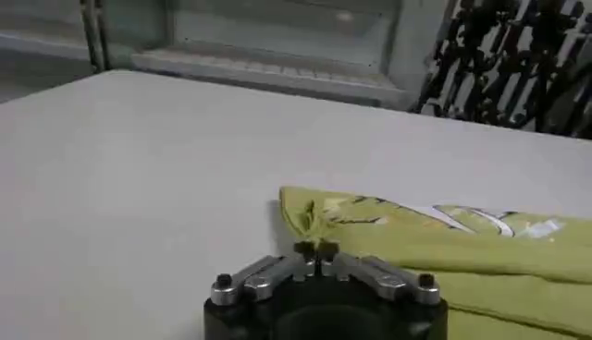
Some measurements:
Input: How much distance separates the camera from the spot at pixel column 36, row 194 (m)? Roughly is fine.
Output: 0.22 m.
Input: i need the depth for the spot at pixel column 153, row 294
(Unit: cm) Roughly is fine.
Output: 17 cm.
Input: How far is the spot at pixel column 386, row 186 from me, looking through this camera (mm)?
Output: 302 mm.
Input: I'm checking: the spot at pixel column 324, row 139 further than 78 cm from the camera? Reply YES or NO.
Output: NO.
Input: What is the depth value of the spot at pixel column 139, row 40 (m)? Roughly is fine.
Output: 1.02 m.
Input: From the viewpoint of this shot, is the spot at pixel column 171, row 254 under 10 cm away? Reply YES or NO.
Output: NO.
